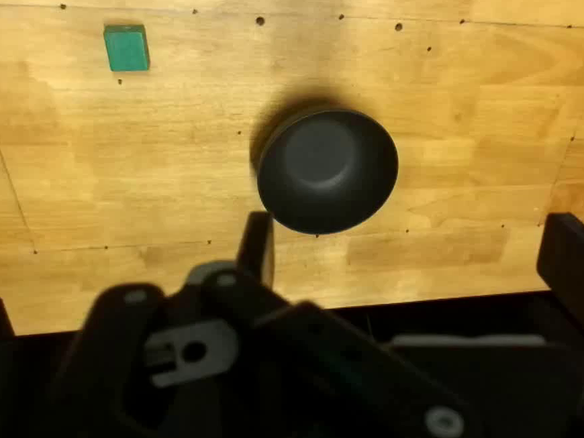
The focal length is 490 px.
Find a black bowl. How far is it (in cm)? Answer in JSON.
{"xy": [327, 172], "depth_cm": 53.6}
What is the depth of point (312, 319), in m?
0.093
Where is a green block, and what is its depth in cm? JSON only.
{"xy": [127, 49], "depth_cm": 43.2}
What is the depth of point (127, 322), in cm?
9.7
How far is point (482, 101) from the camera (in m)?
0.533
